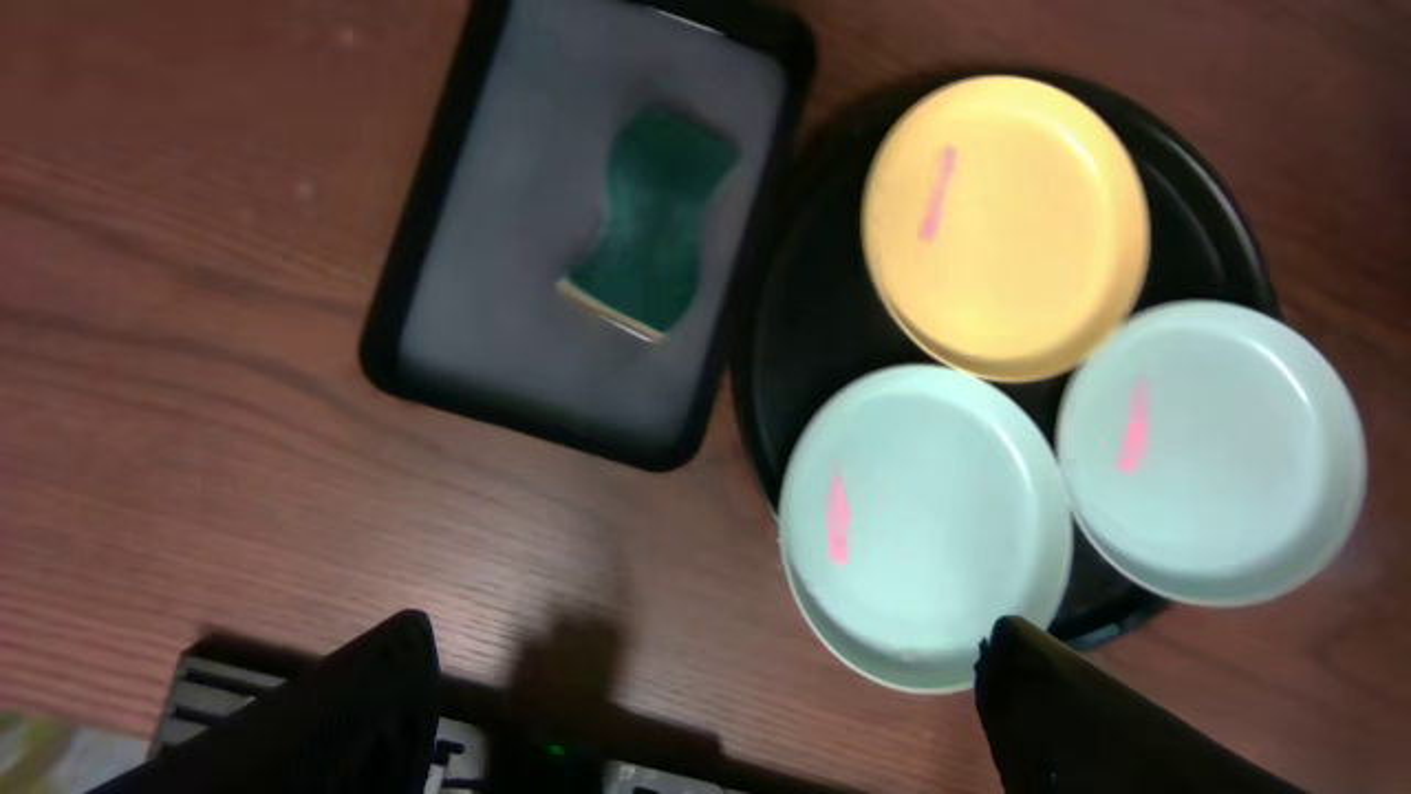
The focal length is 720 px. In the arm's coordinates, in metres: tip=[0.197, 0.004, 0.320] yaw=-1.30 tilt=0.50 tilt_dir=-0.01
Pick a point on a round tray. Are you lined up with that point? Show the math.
Round tray: at (821, 338)
Where the gripper would land: (625, 468)
Error right in the image ~ 0.118 m
Error up in the image ~ 0.079 m
Image right, in the arm's axes = (cos(yaw), sin(yaw)) = (cos(-1.30), sin(-1.30)) = (0.267, -0.964)
Image up, in the arm's axes = (-sin(yaw), cos(yaw)) = (0.964, 0.267)
Move = error right * image right + error up * image up = 0.118 * (0.267, -0.964) + 0.079 * (0.964, 0.267) = (0.108, -0.093) m
Goal = tip + move = (0.197, 0.004) + (0.108, -0.093) = (0.305, -0.089) m
Distance to move = sqrt(0.108**2 + (-0.093)**2) = 0.143 m
Lined up (within 0.02 m)? 0.143 >= 0.02, so no
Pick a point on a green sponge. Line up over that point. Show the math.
Green sponge: at (669, 164)
Where the gripper would land: (625, 468)
Error right in the image ~ 0.020 m
Error up in the image ~ 0.171 m
Image right, in the arm's axes = (cos(yaw), sin(yaw)) = (cos(-1.30), sin(-1.30)) = (0.267, -0.964)
Image up, in the arm's axes = (-sin(yaw), cos(yaw)) = (0.964, 0.267)
Move = error right * image right + error up * image up = 0.020 * (0.267, -0.964) + 0.171 * (0.964, 0.267) = (0.170, 0.026) m
Goal = tip + move = (0.197, 0.004) + (0.170, 0.026) = (0.367, 0.030) m
Distance to move = sqrt(0.170**2 + 0.026**2) = 0.172 m
Lined up before moving (within 0.02 m)? 0.172 >= 0.02, so no
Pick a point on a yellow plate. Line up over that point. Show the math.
Yellow plate: at (1006, 232)
Where the gripper would land: (625, 468)
Error right in the image ~ 0.236 m
Error up in the image ~ 0.148 m
Image right, in the arm's axes = (cos(yaw), sin(yaw)) = (cos(-1.30), sin(-1.30)) = (0.267, -0.964)
Image up, in the arm's axes = (-sin(yaw), cos(yaw)) = (0.964, 0.267)
Move = error right * image right + error up * image up = 0.236 * (0.267, -0.964) + 0.148 * (0.964, 0.267) = (0.206, -0.188) m
Goal = tip + move = (0.197, 0.004) + (0.206, -0.188) = (0.403, -0.184) m
Distance to move = sqrt(0.206**2 + (-0.188)**2) = 0.279 m
Lined up before moving (within 0.02 m)? 0.279 >= 0.02, so no
